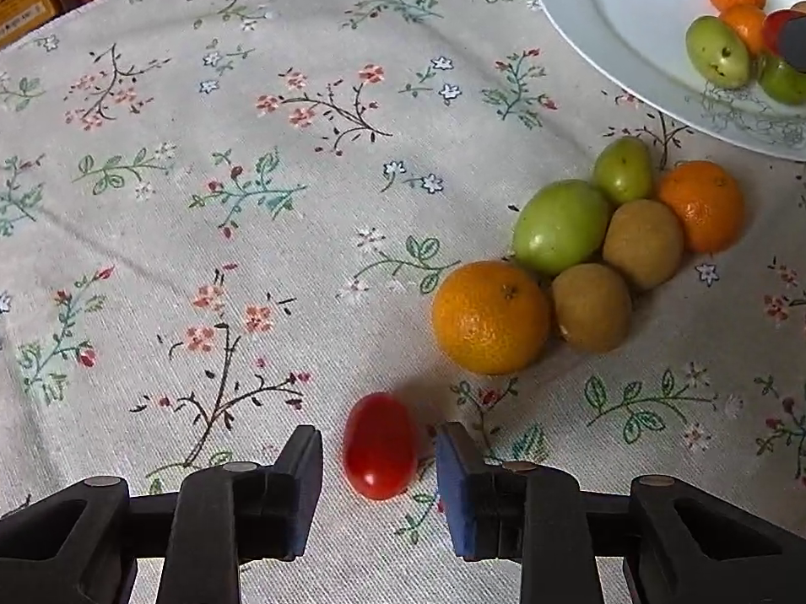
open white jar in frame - No.
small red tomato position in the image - (378,455)
